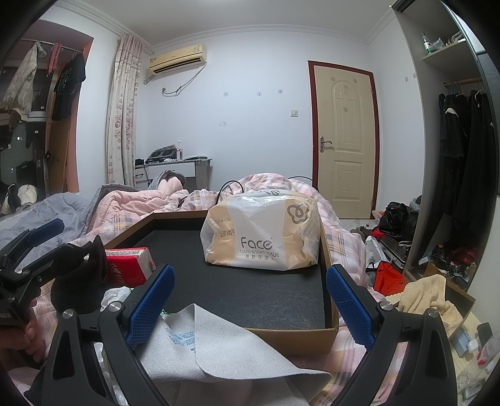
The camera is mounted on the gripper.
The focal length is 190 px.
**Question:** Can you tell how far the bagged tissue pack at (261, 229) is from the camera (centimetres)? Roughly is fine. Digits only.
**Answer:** 21

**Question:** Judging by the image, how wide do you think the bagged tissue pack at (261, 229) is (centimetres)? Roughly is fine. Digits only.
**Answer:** 9

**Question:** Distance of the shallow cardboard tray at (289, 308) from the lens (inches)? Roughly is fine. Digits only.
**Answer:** 6

